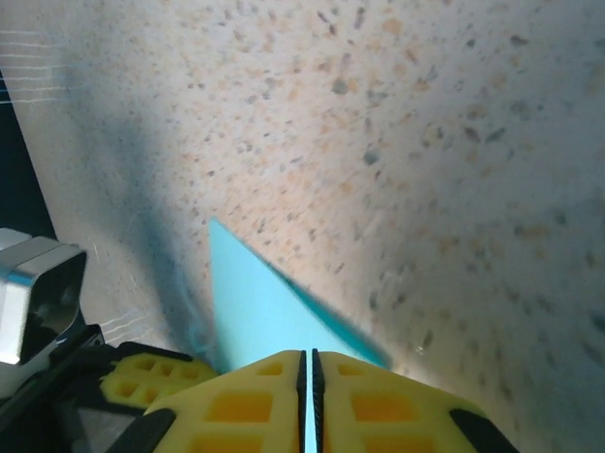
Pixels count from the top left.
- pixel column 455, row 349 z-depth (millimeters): 80
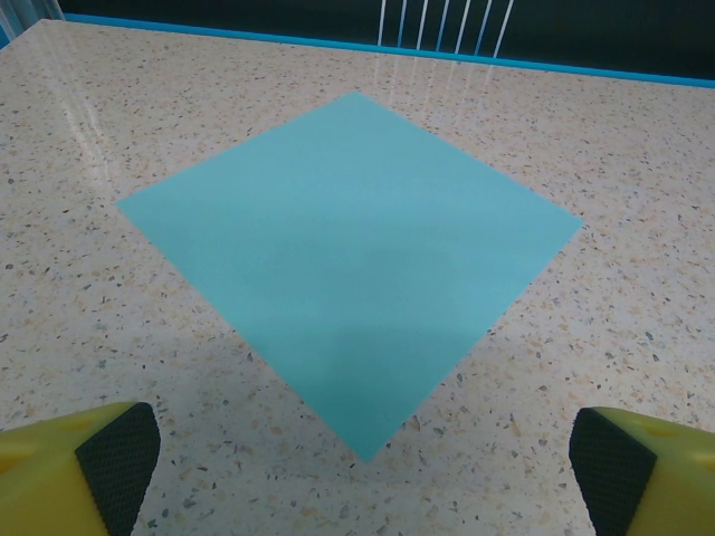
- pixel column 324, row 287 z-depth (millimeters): 213
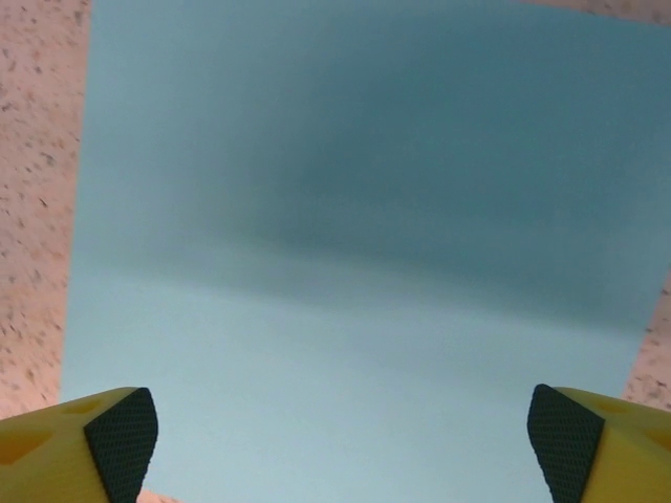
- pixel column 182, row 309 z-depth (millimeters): 143
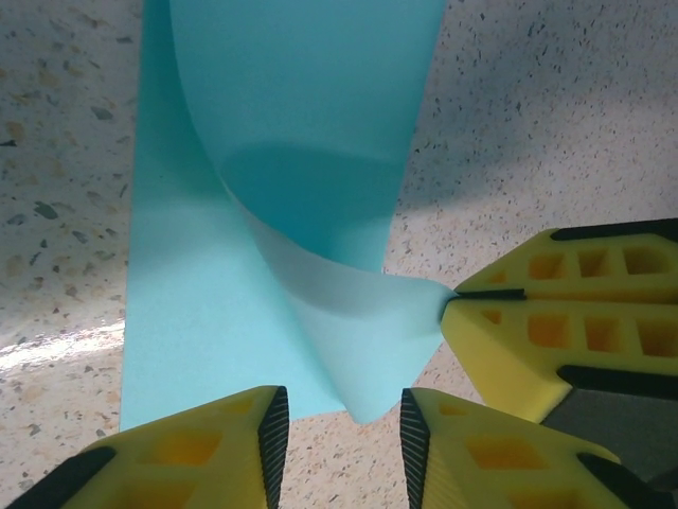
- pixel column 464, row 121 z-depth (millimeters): 173
